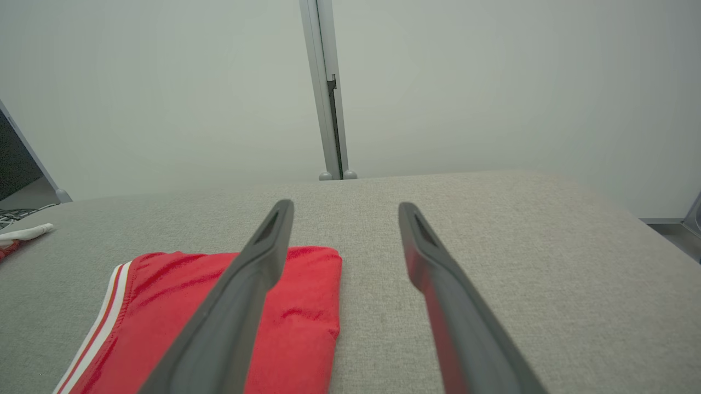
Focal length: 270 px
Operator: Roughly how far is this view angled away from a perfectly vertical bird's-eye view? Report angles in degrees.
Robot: 58
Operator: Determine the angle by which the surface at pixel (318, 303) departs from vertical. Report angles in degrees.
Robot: 58
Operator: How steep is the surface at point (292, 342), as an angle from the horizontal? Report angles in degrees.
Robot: 7
